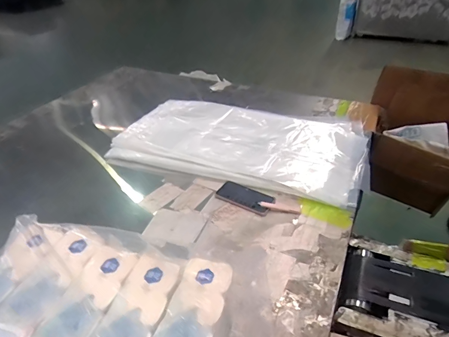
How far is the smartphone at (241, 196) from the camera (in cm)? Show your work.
Edge pixels: (218, 189), (268, 210)
Actual size across the line of sight ≈ 16.0 cm
Size in pixels = √((268 − 218)² + (210 − 189)²) = 54 px
Focal length ≈ 330 px
Depth = focal length × actual size ÷ size in pixels = 330 × 16.0 ÷ 54 = 97.8 cm
